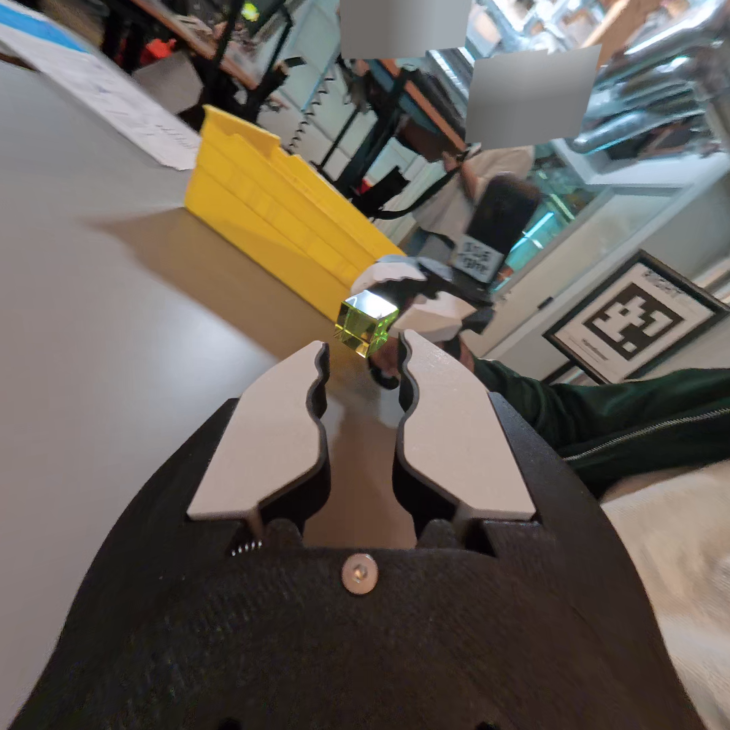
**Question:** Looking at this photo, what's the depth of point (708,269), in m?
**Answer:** 2.441 m, roughly.

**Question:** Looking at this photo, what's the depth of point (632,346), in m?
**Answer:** 0.809 m, roughly.

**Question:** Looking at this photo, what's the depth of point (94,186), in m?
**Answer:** 0.266 m, roughly.

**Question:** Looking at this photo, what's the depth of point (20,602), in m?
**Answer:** 0.097 m, roughly.

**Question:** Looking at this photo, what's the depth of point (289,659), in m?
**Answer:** 0.041 m, roughly.

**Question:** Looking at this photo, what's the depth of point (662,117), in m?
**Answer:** 2.413 m, roughly.

